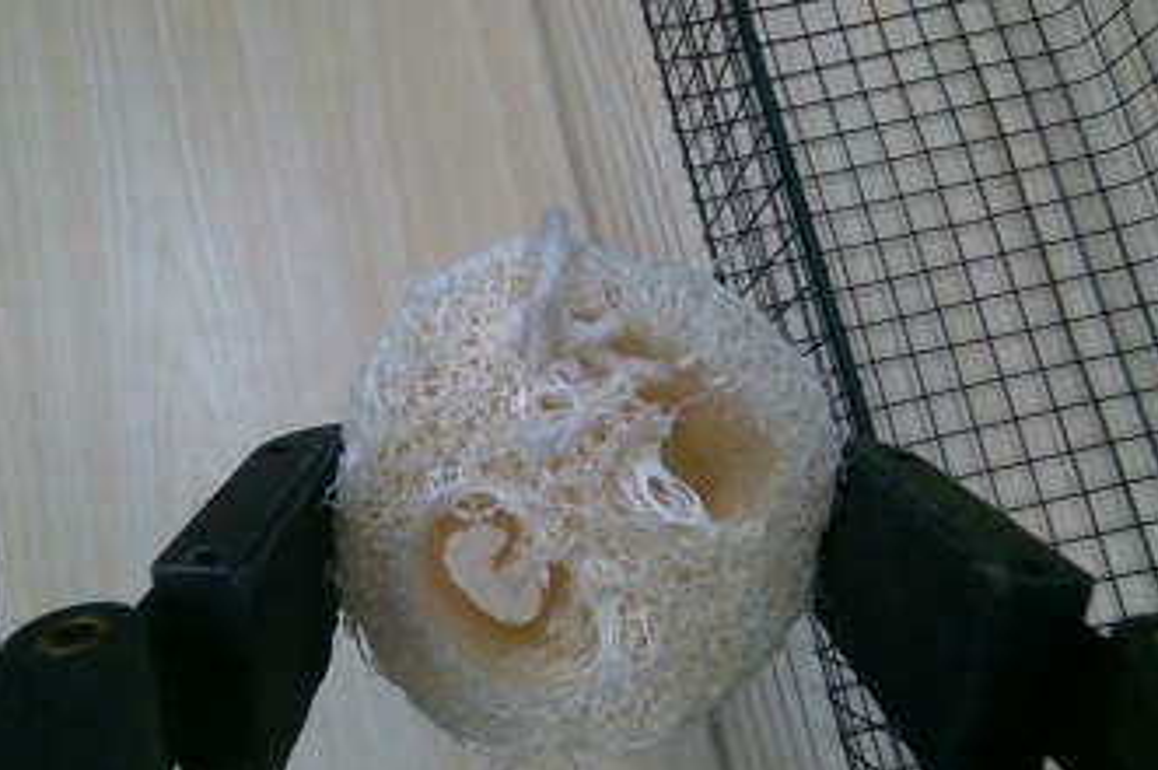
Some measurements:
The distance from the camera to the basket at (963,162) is 251 millimeters.
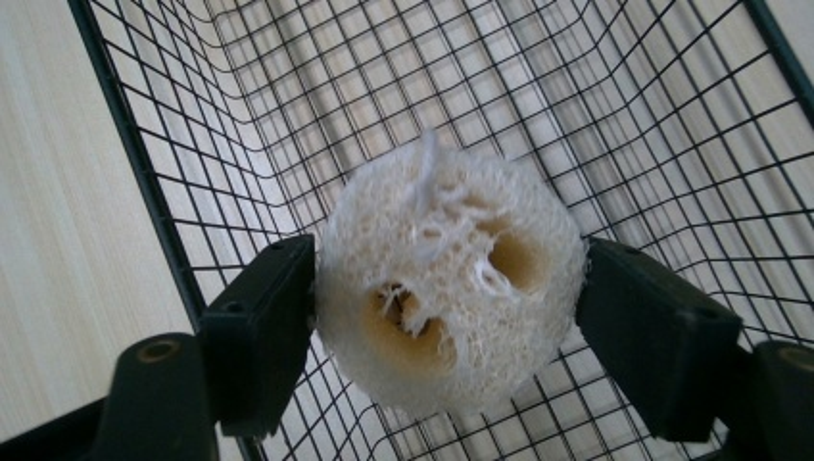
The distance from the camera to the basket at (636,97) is 158 millimeters.
